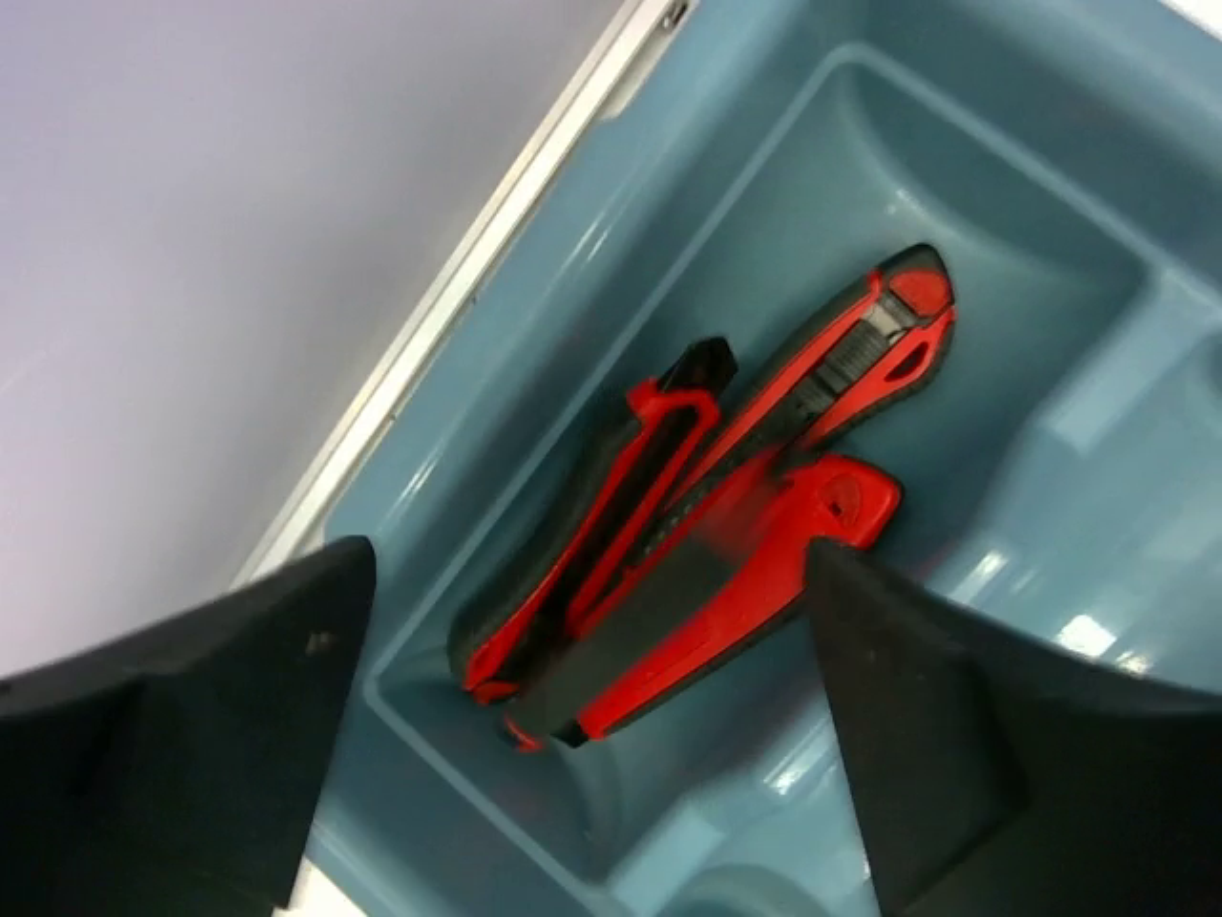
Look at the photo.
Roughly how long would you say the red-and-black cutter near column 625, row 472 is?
About 5.8 inches.
